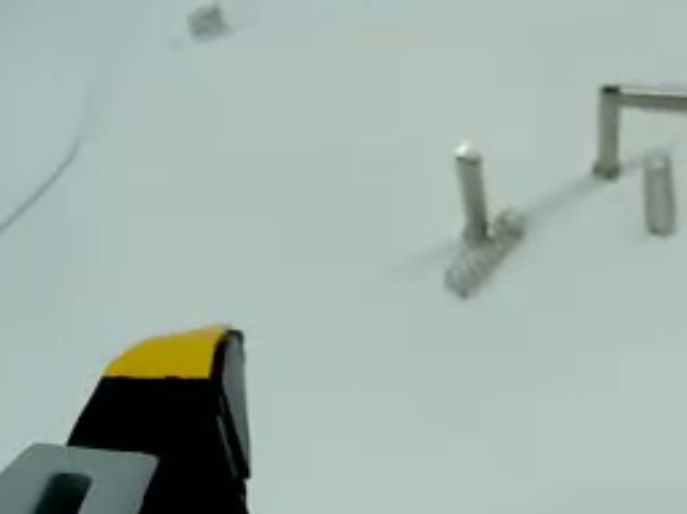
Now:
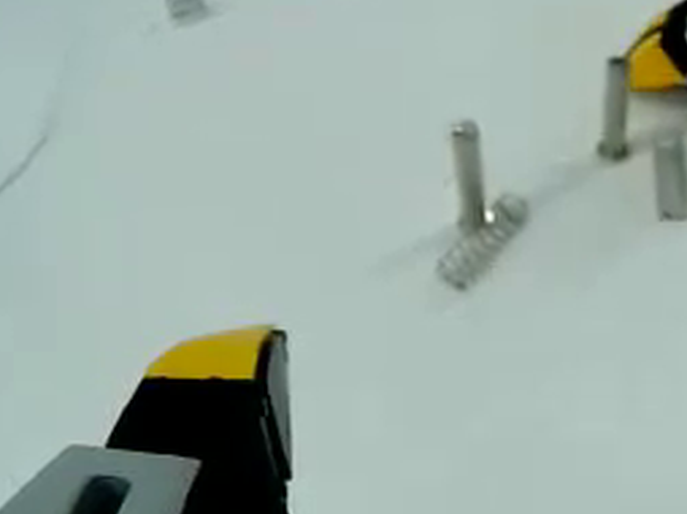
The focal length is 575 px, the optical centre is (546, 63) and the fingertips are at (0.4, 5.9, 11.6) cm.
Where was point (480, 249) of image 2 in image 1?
[483, 261]
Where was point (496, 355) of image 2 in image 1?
[495, 357]
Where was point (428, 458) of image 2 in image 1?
[432, 449]
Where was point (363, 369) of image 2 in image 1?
[374, 369]
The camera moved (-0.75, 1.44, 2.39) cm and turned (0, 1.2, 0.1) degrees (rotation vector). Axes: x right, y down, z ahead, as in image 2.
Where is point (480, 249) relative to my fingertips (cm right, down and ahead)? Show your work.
Match in image 1: (483, 261)
Lens distortion: too large to triangulate
Depth by eye: about 24.7 cm
Right of the camera: about -3.0 cm
Down from the camera: about 8.4 cm
From the fingertips = (right, down, depth) - fingertips = (-3.0, 8.4, 24.7) - (0.4, 5.9, 11.6) = (-3.4, 2.5, 13.1) cm
Between the fingers? no
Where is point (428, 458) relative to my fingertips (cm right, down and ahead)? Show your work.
Match in image 1: (432, 449)
Lens distortion: too large to triangulate
Depth by eye: about 16.4 cm
Right of the camera: about -4.1 cm
Down from the camera: about 13.9 cm
From the fingertips = (right, down, depth) - fingertips = (-4.1, 13.9, 16.4) - (0.4, 5.9, 11.6) = (-4.5, 8.0, 4.8) cm
Between the fingers? no
